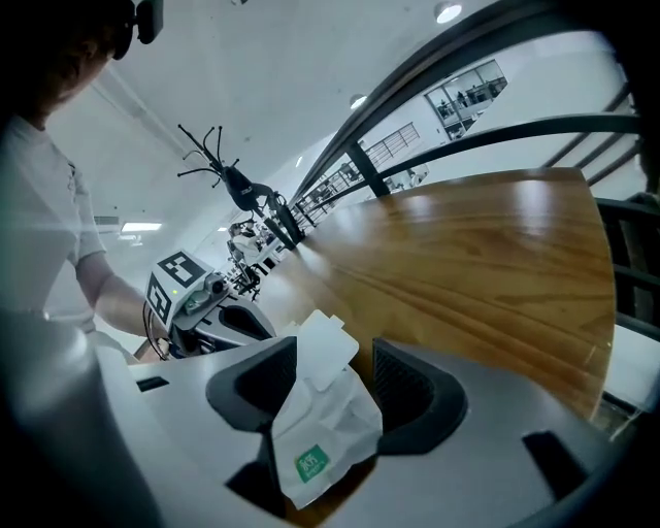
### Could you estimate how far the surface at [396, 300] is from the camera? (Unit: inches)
Roughly 7.1 in from the viewpoint.

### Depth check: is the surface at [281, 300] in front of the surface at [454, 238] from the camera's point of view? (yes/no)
No.

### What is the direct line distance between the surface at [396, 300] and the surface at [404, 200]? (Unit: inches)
That's roughly 12.0 in.

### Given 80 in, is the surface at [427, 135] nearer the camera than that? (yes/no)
No.

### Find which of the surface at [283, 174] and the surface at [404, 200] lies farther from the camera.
I think the surface at [283, 174].

